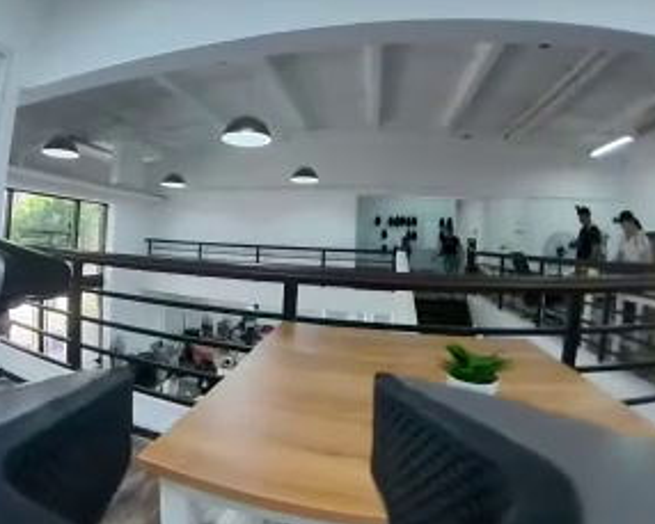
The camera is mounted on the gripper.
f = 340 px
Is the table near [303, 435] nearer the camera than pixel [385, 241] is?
Yes.
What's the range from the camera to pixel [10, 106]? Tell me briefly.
1.61 m or so.
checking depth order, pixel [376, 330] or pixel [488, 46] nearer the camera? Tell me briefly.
Should be pixel [376, 330].
